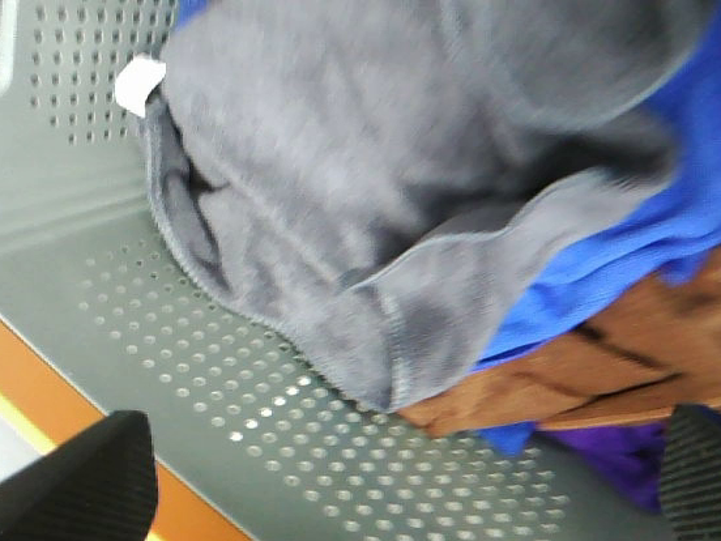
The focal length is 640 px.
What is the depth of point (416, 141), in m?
0.252
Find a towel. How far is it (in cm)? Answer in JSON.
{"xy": [385, 171], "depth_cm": 26.3}
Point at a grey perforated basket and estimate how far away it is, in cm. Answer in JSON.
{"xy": [255, 433], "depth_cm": 27.6}
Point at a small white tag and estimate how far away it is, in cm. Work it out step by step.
Location: (140, 85)
Endpoints: (124, 108), (150, 56)
Size in the image = √((150 - 124)² + (108 - 56)²) = 58 px
Actual size ≈ 2.8 cm
Depth = focal length × actual size / size in the image = 640 × 2.8 / 58 = 30.9 cm
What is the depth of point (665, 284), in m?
0.250
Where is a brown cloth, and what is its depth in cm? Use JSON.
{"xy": [672, 340], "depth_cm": 24.8}
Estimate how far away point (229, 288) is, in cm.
32.7
